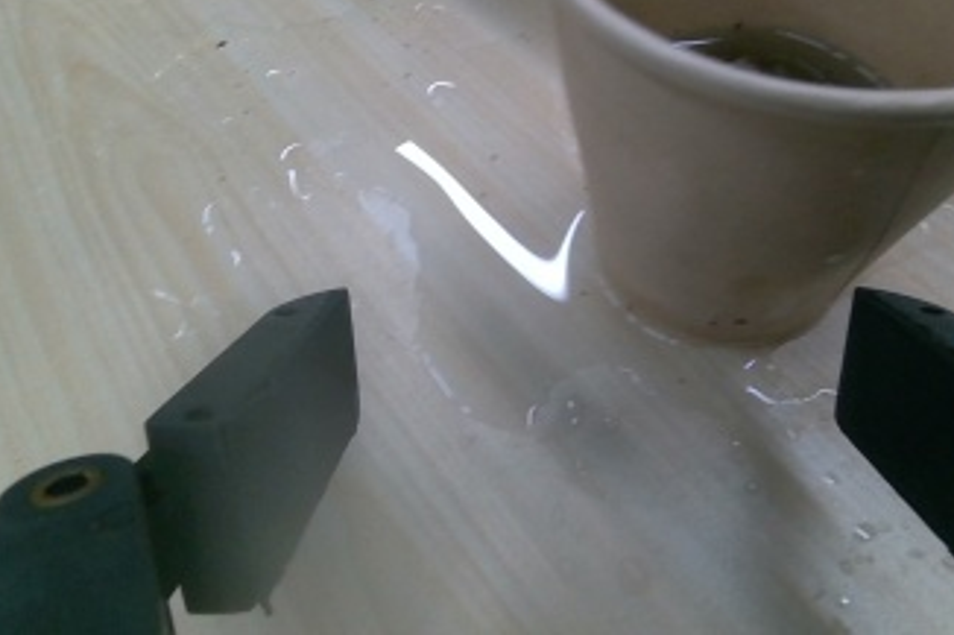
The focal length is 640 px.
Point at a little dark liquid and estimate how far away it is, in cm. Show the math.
Pixel: (779, 54)
Endpoints: (693, 35), (873, 71)
Size in pixels = √((873 − 693)² + (71 − 35)²) = 184 px
True size ≈ 3.5 cm
Depth = focal length × true size ÷ size in pixels = 640 × 3.5 ÷ 184 = 12.2 cm
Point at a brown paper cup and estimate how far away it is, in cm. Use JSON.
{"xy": [762, 174], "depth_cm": 6.9}
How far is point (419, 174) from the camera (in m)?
0.158
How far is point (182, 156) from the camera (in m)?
0.168
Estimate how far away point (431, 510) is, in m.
0.120
